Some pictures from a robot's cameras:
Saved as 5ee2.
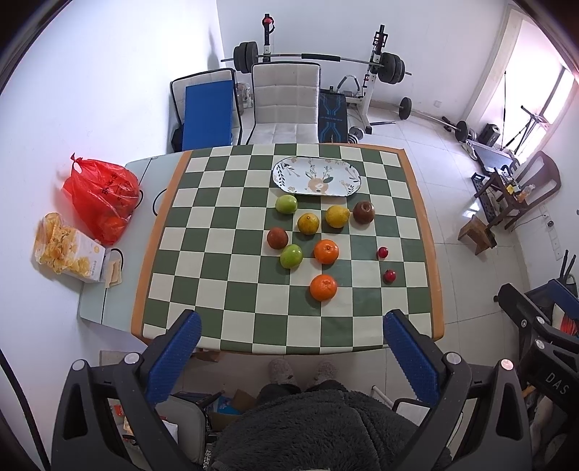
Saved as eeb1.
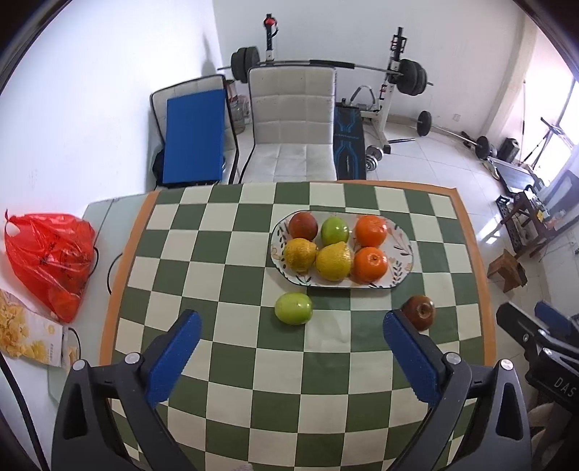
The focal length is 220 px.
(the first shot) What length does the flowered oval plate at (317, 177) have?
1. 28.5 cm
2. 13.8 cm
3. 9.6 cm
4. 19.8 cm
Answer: 1.
